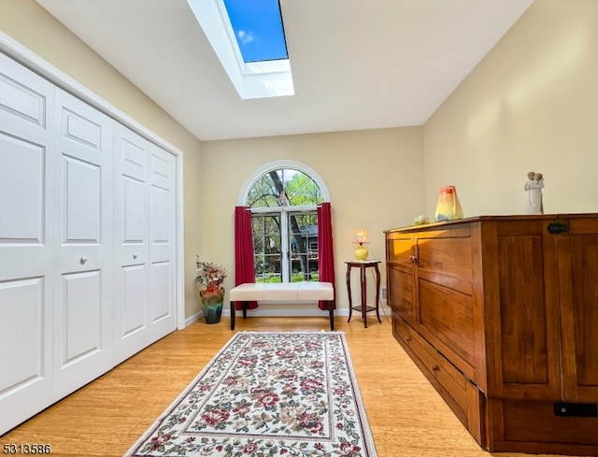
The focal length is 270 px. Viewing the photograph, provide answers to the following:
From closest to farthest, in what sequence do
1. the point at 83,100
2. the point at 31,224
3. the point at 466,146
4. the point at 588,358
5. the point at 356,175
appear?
the point at 588,358
the point at 31,224
the point at 83,100
the point at 466,146
the point at 356,175

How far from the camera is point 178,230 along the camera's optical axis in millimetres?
3408

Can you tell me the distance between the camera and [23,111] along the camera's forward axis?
1.65 meters

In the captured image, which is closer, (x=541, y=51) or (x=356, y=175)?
(x=541, y=51)

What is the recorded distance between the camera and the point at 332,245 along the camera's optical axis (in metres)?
3.78

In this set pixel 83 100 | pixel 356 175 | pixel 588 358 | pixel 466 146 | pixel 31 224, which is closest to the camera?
pixel 588 358

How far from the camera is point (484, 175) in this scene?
2467mm

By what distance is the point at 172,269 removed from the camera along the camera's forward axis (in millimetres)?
3270

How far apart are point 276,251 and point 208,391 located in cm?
237

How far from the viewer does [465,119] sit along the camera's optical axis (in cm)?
272

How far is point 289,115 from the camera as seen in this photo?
10.9 ft

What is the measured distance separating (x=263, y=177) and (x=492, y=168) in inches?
112

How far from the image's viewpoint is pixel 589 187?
151cm

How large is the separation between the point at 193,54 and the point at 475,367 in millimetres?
2917

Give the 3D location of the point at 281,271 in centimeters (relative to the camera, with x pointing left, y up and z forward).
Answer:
(26, -65, 407)

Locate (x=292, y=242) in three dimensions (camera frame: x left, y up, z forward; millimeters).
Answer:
(93, -214, 4078)

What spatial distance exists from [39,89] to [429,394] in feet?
10.8

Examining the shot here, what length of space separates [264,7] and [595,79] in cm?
227

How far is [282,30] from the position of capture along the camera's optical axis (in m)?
2.21

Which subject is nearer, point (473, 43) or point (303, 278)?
point (473, 43)

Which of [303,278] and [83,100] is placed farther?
[303,278]

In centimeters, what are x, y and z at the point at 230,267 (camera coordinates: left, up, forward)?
(102, -58, 398)

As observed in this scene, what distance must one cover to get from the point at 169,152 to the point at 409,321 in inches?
128
